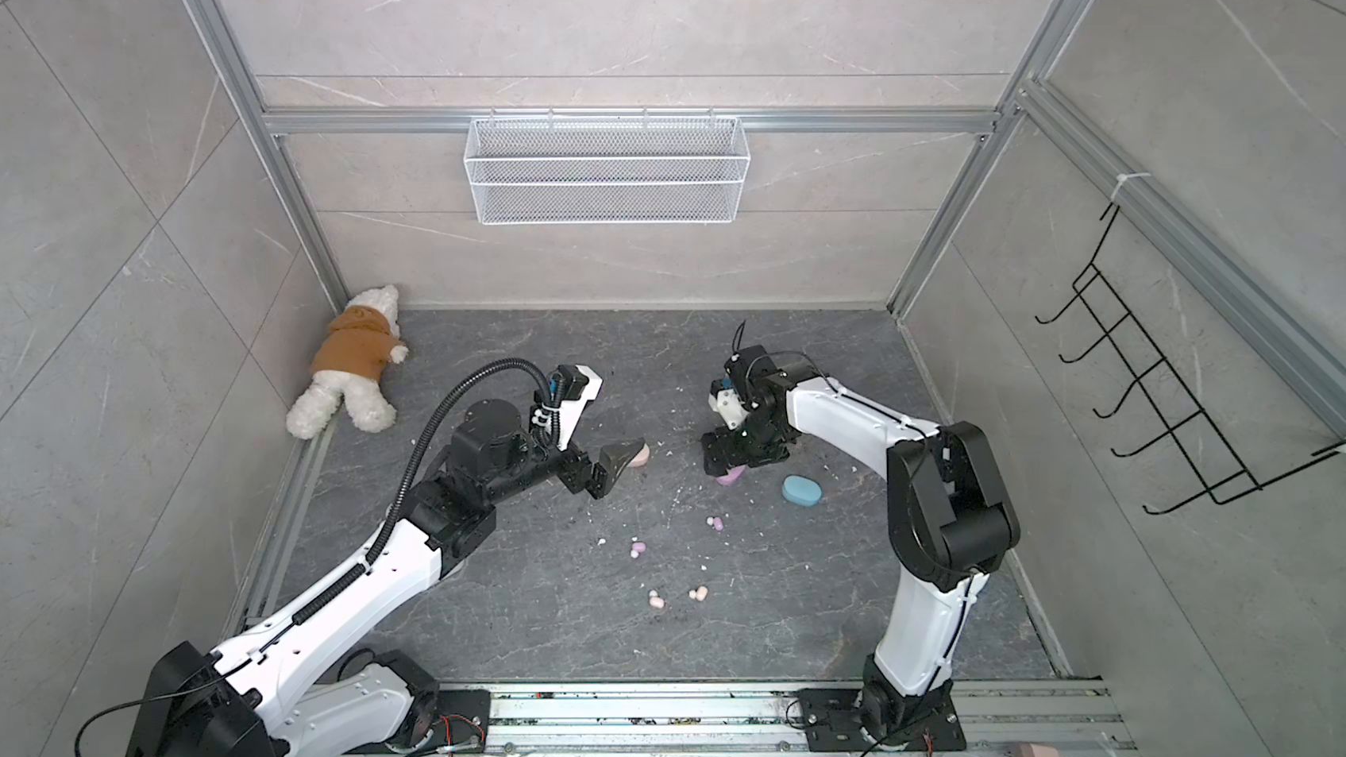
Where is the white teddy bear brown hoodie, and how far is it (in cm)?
(357, 345), 107.0 cm
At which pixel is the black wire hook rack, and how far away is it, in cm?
(1092, 286), 78.5 cm
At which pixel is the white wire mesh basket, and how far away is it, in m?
(710, 154), 0.941 m
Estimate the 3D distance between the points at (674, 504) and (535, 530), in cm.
23.0
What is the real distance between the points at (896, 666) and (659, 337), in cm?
69.8
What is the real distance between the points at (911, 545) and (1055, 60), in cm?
79.4
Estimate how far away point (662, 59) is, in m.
0.877
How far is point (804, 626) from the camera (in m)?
0.831
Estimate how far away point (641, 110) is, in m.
0.925
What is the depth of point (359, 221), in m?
1.104
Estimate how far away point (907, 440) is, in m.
0.544
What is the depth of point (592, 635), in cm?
82.4
